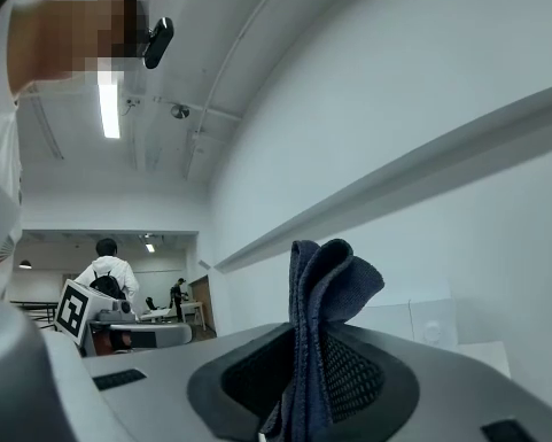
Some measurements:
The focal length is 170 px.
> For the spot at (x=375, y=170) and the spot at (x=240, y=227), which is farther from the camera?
The spot at (x=240, y=227)
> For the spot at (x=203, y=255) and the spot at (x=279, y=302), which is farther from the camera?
The spot at (x=203, y=255)
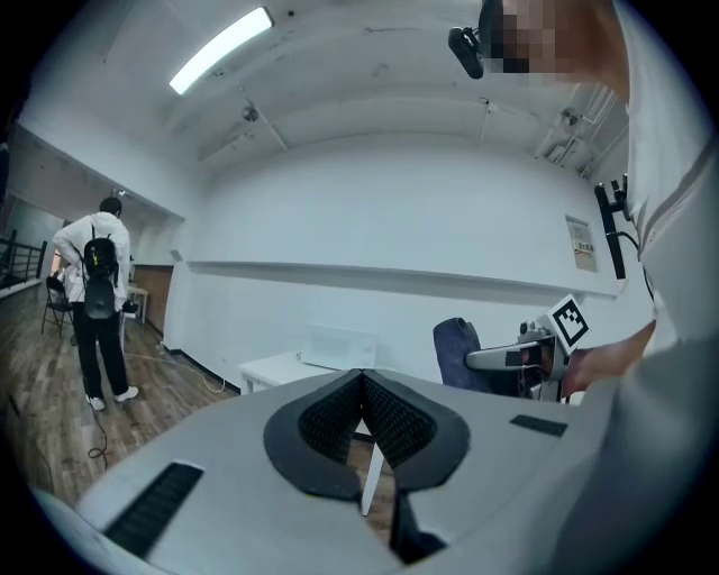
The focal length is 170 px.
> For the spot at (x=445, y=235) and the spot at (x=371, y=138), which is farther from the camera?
The spot at (x=371, y=138)
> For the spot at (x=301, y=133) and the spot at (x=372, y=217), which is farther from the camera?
The spot at (x=301, y=133)
